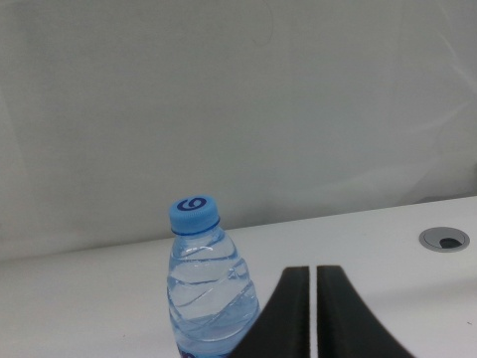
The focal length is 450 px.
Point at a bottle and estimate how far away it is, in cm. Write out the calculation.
Pixel: (214, 303)
Edges: (167, 282), (247, 271)
Size in the image = sqrt((247 - 167)^2 + (282 - 271)^2) = 81 px
Real size ≈ 5.4 cm
Depth = focal length * real size / size in the image = 450 * 5.4 / 81 = 30.0 cm
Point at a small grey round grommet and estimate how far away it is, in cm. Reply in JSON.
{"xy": [441, 239], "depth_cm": 53.3}
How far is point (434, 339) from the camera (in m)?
0.378
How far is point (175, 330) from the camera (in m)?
0.304
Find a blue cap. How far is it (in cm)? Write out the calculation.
Pixel: (194, 217)
Edges: (170, 219), (217, 210)
Size in the image = sqrt((217 - 170)^2 + (219 - 210)^2) = 48 px
Real size ≈ 2.9 cm
Depth = focal length * real size / size in the image = 450 * 2.9 / 48 = 27.2 cm
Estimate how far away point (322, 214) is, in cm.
64.6
